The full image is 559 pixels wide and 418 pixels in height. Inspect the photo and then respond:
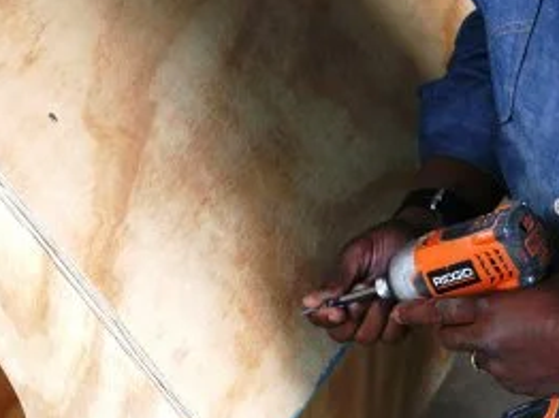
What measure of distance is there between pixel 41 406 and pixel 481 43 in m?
0.80

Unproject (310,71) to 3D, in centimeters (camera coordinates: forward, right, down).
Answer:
(226, 4, -19)

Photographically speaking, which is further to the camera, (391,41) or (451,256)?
(391,41)

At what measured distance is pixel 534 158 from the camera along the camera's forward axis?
2057 mm

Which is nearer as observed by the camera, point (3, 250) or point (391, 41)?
point (3, 250)

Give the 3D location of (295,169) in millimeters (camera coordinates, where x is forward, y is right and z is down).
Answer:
(2132, 21, -52)

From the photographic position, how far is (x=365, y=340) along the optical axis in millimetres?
1999

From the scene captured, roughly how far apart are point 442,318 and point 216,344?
0.90 feet

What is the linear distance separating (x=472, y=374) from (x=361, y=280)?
50.2 inches

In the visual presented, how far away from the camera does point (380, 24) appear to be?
96.8 inches

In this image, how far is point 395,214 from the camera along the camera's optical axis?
215 centimetres

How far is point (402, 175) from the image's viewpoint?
230 cm

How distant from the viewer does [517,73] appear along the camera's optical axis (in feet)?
6.75

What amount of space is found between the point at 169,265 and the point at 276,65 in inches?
17.2

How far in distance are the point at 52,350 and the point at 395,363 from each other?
83 centimetres

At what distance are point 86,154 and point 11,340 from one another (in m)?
0.25

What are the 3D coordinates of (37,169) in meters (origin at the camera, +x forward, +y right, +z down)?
(1.80, -0.28, -0.05)

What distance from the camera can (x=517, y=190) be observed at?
2145 millimetres

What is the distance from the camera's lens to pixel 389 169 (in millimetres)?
2293

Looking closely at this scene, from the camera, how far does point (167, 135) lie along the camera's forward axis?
6.45 ft

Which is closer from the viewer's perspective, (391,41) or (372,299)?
(372,299)
